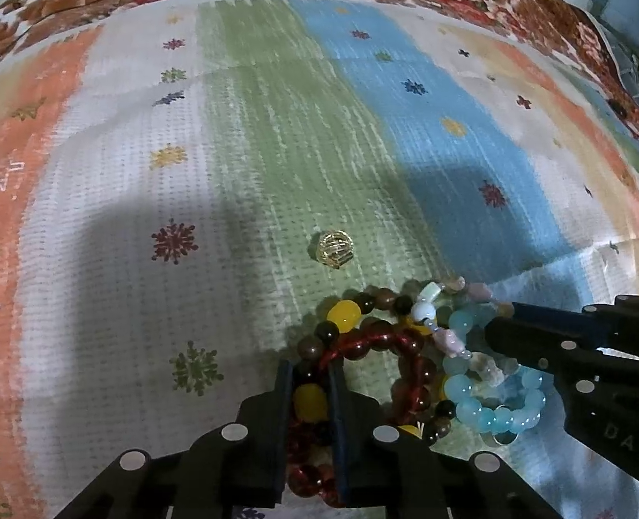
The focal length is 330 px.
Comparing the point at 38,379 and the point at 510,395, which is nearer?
the point at 38,379

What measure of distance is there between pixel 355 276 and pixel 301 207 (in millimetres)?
44

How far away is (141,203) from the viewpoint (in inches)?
5.85

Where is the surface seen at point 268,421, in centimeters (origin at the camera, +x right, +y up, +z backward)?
(-1.4, -4.4, -8.1)

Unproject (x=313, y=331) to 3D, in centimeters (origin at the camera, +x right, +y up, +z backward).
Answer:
(-0.2, -3.0, -13.4)

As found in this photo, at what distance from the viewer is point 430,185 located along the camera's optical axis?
18.6 centimetres

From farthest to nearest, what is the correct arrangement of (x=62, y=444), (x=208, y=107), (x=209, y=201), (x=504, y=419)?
1. (x=208, y=107)
2. (x=209, y=201)
3. (x=504, y=419)
4. (x=62, y=444)

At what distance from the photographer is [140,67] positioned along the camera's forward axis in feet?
0.69

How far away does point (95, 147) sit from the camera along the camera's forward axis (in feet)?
0.53

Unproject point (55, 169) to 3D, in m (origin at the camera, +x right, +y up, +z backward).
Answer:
(-0.161, 0.061, -0.150)

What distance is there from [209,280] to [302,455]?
0.08 metres

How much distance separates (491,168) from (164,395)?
0.24 metres

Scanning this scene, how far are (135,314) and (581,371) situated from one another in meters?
0.18

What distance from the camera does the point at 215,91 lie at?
20.1cm

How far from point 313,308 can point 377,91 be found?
0.593ft

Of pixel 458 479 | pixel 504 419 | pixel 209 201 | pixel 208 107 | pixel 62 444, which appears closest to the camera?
pixel 458 479

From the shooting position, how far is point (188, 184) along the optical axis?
6.24 inches

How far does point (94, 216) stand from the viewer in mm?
140

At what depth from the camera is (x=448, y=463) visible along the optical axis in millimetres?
65

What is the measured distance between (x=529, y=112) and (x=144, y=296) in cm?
37.4

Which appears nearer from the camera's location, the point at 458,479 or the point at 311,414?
the point at 458,479

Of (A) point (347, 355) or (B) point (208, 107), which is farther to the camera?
(B) point (208, 107)

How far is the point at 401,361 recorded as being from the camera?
0.13m
